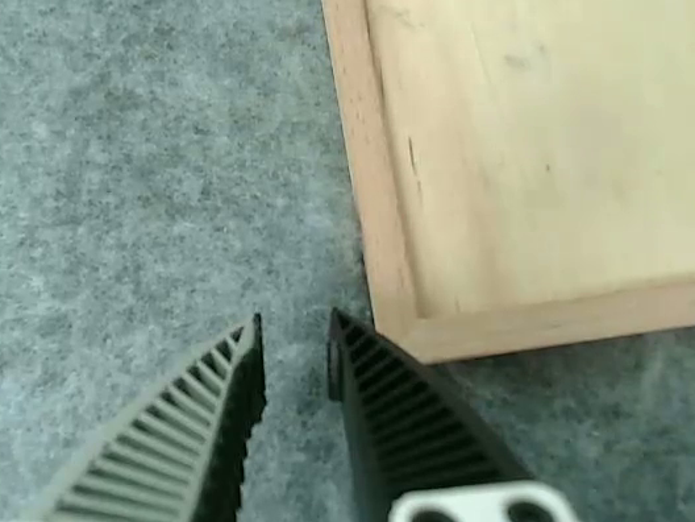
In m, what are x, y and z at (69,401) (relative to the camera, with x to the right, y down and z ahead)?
(-0.073, 0.037, 0.155)

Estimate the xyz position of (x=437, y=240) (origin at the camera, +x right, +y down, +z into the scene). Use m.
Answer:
(0.023, -0.005, 0.156)

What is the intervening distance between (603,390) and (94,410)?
129mm

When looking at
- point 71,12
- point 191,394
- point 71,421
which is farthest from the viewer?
point 71,12

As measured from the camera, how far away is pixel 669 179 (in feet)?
0.512

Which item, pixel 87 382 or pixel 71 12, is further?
pixel 71 12

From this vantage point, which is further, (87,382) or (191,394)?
(87,382)

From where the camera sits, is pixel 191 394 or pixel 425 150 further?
pixel 425 150

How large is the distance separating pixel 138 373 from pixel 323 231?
0.062 metres

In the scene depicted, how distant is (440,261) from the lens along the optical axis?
0.507 feet

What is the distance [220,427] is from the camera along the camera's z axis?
0.314 ft

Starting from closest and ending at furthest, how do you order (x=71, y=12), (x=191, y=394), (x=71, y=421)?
(x=191, y=394)
(x=71, y=421)
(x=71, y=12)

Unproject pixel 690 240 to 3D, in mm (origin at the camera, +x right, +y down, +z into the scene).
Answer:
(86, -5, 153)

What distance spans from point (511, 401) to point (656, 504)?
3.9cm

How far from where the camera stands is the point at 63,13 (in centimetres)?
17.7

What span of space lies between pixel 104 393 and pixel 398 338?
7.8cm

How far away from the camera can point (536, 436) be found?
14.7 cm

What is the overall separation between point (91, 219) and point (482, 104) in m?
0.113

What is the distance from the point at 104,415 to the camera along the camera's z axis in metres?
0.154

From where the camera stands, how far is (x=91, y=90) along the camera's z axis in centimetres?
17.3

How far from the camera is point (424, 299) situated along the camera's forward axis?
0.153 metres

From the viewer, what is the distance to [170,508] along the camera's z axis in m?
0.080
